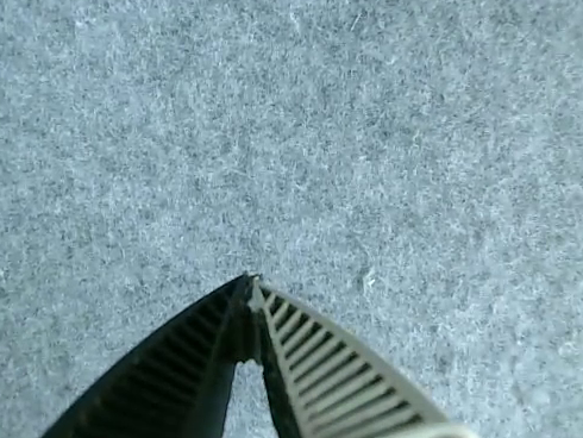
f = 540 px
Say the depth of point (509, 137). Roughly 0.191 m.
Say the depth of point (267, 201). 0.189 m, roughly.
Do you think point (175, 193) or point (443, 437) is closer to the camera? Point (443, 437) is nearer.
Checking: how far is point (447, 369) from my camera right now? Approximately 0.207 m.
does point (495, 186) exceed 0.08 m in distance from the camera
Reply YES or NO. YES
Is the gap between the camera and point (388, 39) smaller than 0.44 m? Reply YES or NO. YES
